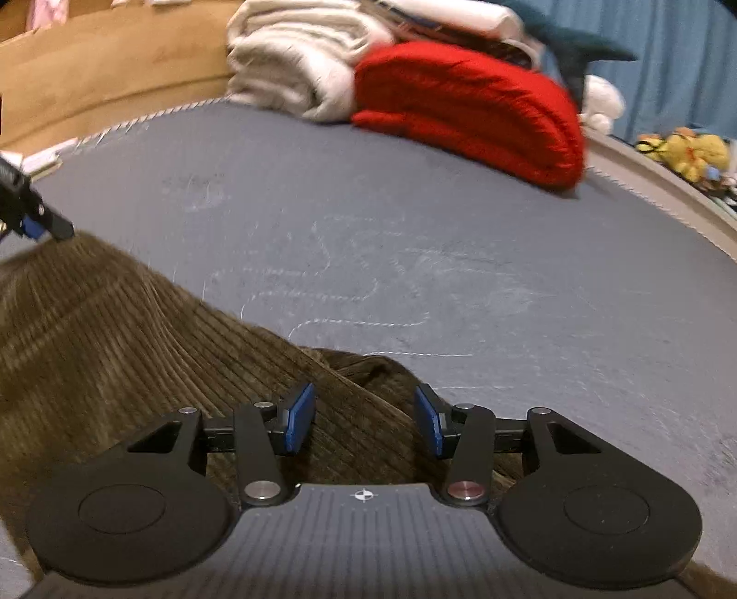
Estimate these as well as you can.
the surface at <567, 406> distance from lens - 0.228 m
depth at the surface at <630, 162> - 0.852 m
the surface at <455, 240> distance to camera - 0.397 m
